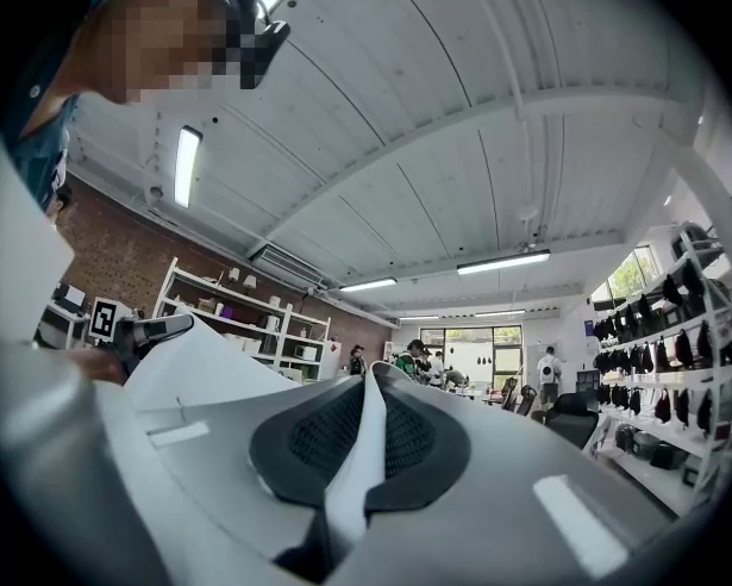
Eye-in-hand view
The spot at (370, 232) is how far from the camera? 2.45 m
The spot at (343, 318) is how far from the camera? 5.41 m
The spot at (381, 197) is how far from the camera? 1.84 m
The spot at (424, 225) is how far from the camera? 2.16 m
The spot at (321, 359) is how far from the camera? 3.77 m
